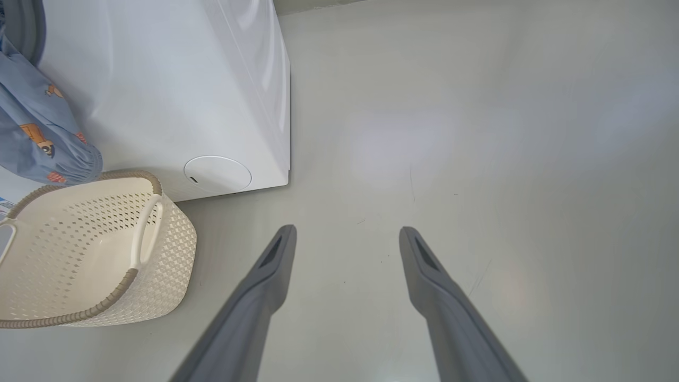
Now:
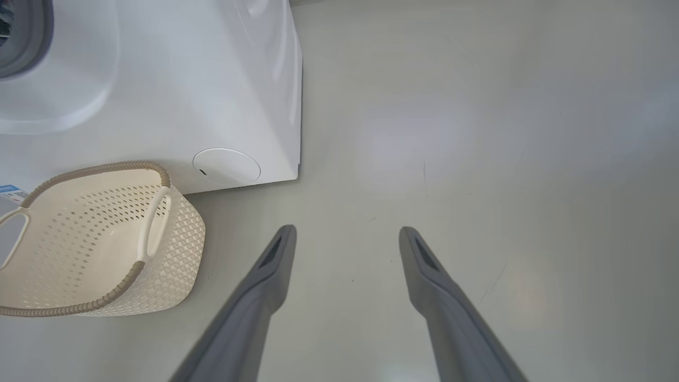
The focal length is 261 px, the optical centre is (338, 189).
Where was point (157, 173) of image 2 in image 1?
[148, 181]
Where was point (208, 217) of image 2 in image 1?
[199, 224]
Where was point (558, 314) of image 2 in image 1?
[540, 307]
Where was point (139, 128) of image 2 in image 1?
[130, 137]
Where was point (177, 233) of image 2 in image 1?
[169, 240]
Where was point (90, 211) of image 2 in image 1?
[78, 220]
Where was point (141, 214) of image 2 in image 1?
[130, 223]
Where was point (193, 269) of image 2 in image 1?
[185, 276]
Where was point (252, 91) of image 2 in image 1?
[242, 100]
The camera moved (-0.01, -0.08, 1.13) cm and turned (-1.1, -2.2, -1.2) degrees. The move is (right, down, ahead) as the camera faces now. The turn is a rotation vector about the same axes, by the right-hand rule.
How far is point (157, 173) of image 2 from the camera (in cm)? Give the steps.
In image 1: (148, 181)
Lens distortion: small
With the camera's turn undone = (148, 181) rotated by (1.1, 2.2, 1.2) degrees = (163, 172)
Parallax in x = 163 - 157 = 6 px, too small to triangulate
Depth by eye: about 37.0 cm
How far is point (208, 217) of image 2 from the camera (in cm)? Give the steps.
In image 1: (199, 224)
Lens distortion: small
With the camera's turn undone = (199, 224) rotated by (1.1, 2.2, 1.2) degrees = (211, 216)
Parallax in x = 211 - 208 = 3 px, too small to triangulate
Depth by eye: about 45.7 cm
